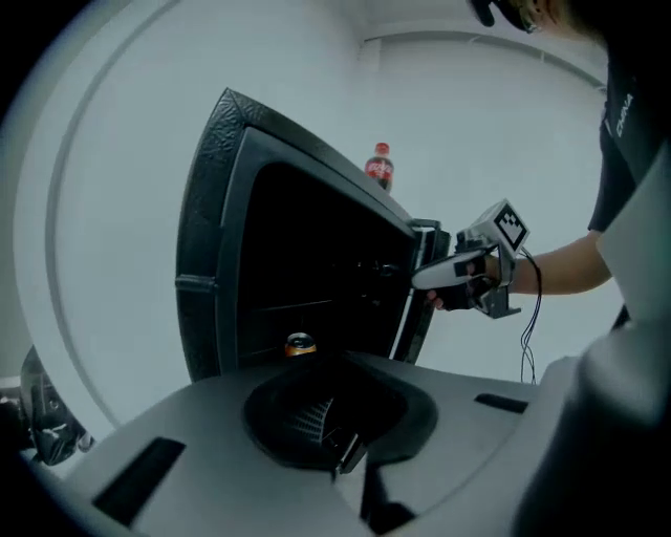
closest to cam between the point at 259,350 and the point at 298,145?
The point at 298,145.
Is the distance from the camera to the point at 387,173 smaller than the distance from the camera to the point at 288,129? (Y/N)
N.
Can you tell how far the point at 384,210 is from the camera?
0.192 metres.
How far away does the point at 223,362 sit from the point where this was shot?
0.086 metres.
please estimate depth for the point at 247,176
0.078 metres.
